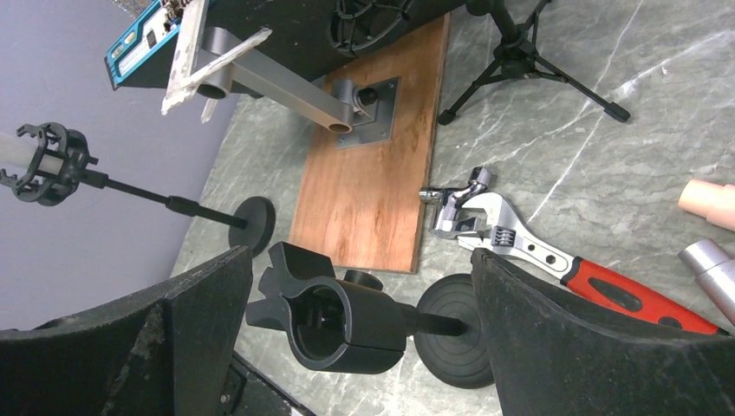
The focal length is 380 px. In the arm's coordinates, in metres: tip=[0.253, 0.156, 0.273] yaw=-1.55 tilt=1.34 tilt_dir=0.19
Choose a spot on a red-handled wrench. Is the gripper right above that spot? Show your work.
Red-handled wrench: pixel (603, 286)
Spot straight below the gripper: (540, 321)
Offset right in the picture ≈ 0.058 m
Offset up in the picture ≈ 0.022 m
Picture right, in the arm's axes = (cos(yaw), sin(yaw)) = (cos(-1.55), sin(-1.55)) = (0.021, -1.000)
Picture up, in the arm's axes = (-sin(yaw), cos(yaw)) = (1.000, 0.021)
Move = offset right × picture right + offset up × picture up = 0.058 × (0.021, -1.000) + 0.022 × (1.000, 0.021) = (0.023, -0.058) m
Goal = tip + move = (0.253, 0.156) + (0.023, -0.058) = (0.276, 0.098) m
Distance to move = √(0.023² + (-0.058)²) = 0.062 m
Lined up (within 0.02 m)? 0.062 ≥ 0.02, so no
